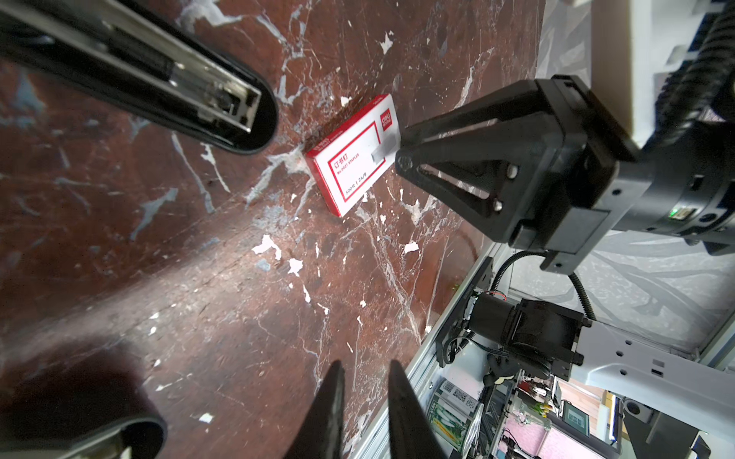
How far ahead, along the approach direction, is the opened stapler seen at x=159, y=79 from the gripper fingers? 2 centimeters
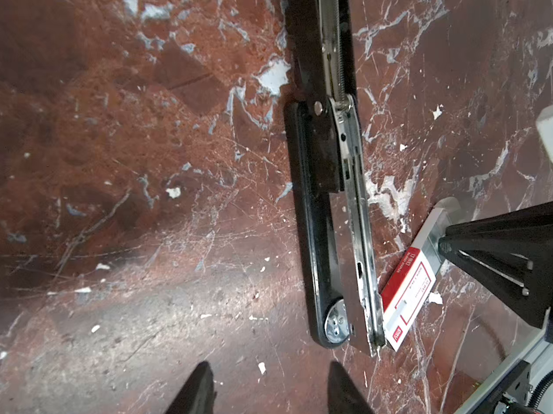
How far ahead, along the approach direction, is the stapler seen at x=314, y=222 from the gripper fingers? 9 centimeters
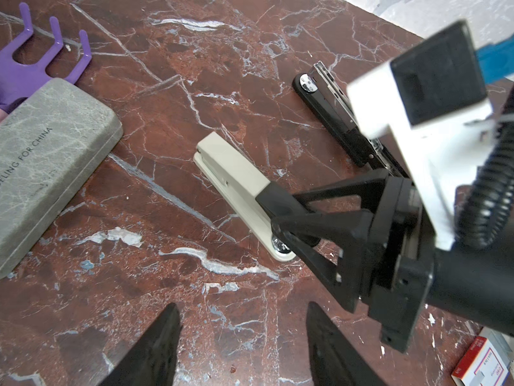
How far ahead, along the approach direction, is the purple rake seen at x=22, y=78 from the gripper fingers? 18 centimeters
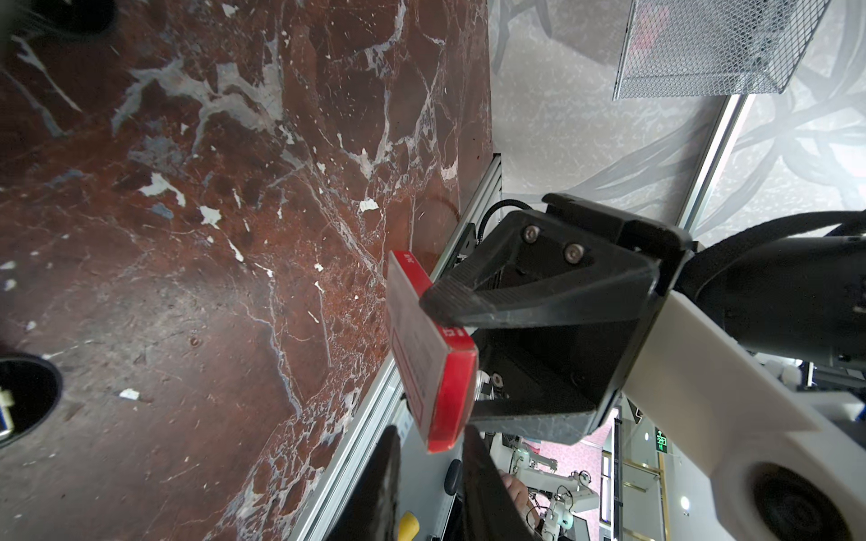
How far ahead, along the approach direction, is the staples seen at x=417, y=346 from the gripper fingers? 2 centimeters
